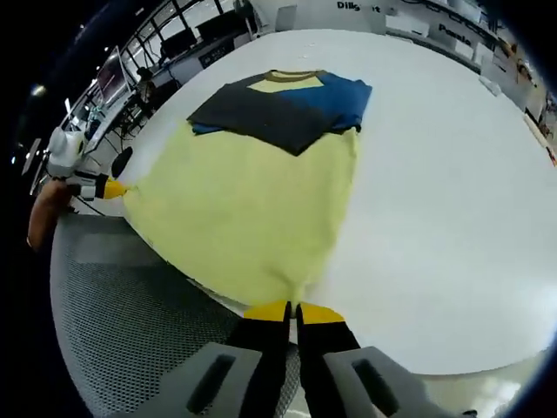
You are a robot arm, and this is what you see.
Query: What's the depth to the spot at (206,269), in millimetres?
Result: About 176 millimetres.
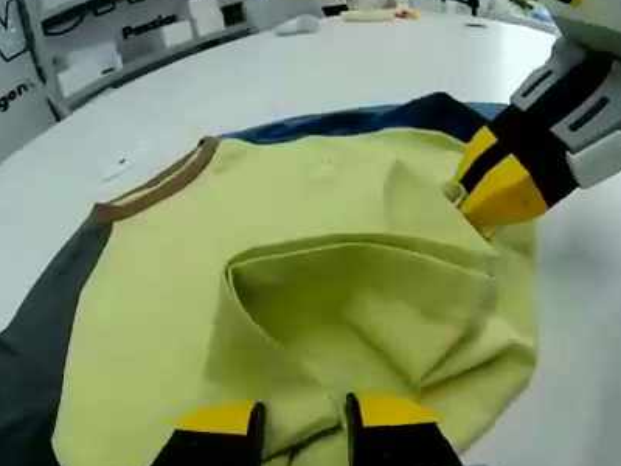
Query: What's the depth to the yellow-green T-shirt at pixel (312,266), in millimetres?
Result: About 121 millimetres.
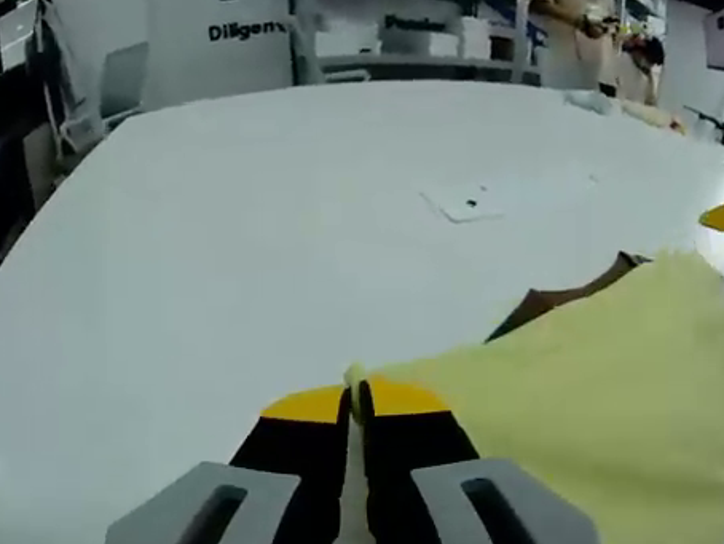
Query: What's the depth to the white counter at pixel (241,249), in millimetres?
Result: About 234 millimetres.
